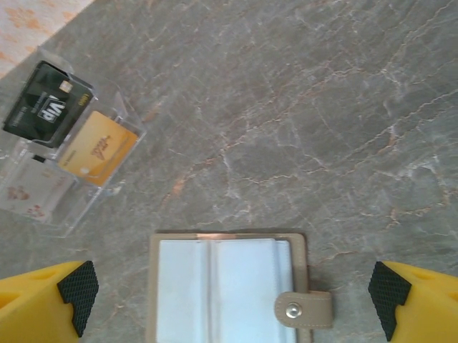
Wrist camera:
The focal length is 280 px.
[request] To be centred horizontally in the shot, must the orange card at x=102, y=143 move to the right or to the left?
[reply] right
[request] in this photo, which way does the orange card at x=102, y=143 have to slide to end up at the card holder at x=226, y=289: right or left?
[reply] right
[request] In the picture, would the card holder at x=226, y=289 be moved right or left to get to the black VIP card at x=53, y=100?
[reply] left
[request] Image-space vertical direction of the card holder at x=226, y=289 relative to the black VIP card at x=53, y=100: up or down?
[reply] down
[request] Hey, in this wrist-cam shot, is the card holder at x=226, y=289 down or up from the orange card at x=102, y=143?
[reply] down
